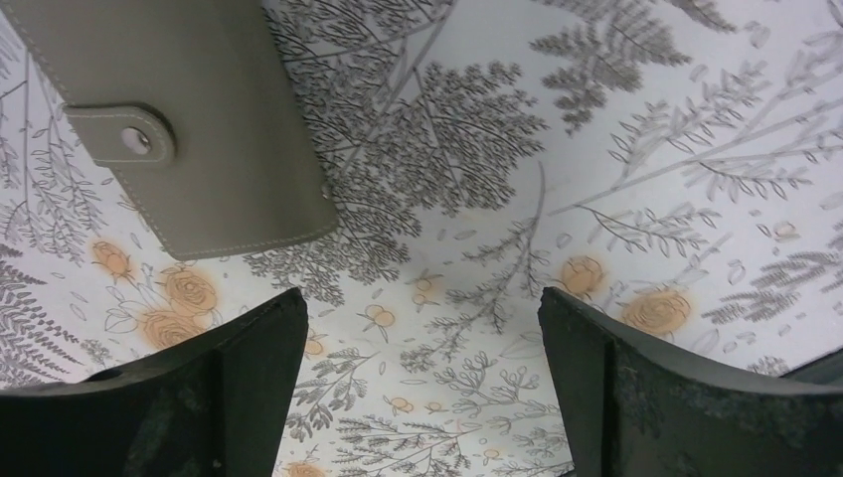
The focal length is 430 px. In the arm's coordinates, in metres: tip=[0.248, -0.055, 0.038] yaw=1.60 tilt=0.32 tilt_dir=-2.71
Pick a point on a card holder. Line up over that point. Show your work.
Card holder: pixel (165, 72)
Spot straight below the gripper: (435, 240)
Offset right in the image ≈ -0.085 m
Offset up in the image ≈ 0.070 m
Image right, in the arm's axes = (cos(yaw), sin(yaw)) = (cos(1.60), sin(1.60)) = (-0.029, 1.000)
Image up, in the arm's axes = (-sin(yaw), cos(yaw)) = (-1.000, -0.029)
Move = offset right · image right + offset up · image up = -0.085 · (-0.029, 1.000) + 0.070 · (-1.000, -0.029) = (-0.068, -0.087) m
Goal = tip + move = (0.248, -0.055) + (-0.068, -0.087) = (0.180, -0.142) m
Length of the move = √((-0.068)² + (-0.087)²) = 0.110 m
Lined up to begin with (within 0.02 m)? 0.110 ≥ 0.02, so no
